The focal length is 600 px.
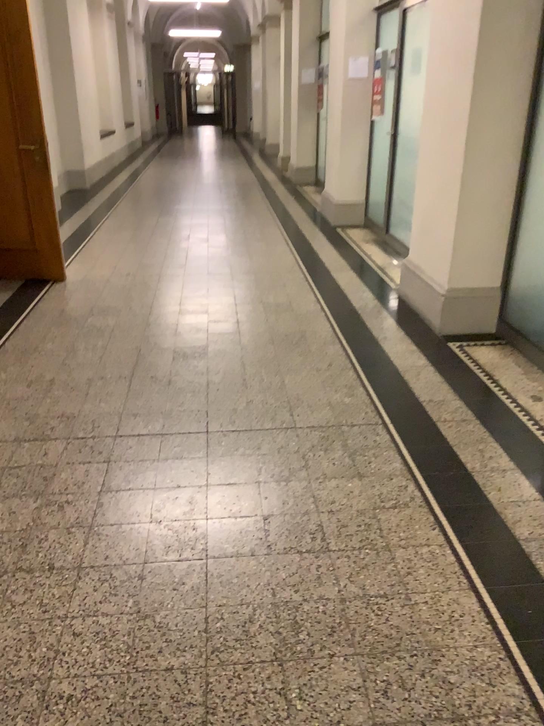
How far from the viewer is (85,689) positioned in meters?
1.51

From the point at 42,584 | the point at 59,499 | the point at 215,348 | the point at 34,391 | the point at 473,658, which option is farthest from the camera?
the point at 215,348

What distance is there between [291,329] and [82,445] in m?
1.68

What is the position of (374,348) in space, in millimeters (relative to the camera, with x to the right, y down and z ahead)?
(617, -37, 3600)

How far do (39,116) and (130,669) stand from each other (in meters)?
4.14

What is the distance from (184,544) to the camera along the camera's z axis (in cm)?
201

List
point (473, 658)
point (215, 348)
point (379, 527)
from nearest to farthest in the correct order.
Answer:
point (473, 658) < point (379, 527) < point (215, 348)

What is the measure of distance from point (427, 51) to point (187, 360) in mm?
2533

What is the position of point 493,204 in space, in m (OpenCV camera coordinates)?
(1.30, -0.88, 3.52)

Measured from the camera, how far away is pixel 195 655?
5.28 feet

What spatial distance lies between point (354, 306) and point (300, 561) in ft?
8.46

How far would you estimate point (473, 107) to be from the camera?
3.28 metres

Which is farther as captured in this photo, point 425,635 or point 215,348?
point 215,348

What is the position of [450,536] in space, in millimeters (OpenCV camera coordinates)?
(612, 615, 2049)

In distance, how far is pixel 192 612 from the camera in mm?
1743

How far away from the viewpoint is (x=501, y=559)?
1945 millimetres

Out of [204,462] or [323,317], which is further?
[323,317]

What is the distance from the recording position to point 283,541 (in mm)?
2029

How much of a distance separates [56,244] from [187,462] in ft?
9.64

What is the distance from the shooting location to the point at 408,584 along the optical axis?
185 cm

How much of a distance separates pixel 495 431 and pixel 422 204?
6.64 feet

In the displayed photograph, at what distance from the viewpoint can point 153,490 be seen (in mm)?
2289

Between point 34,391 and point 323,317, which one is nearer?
point 34,391
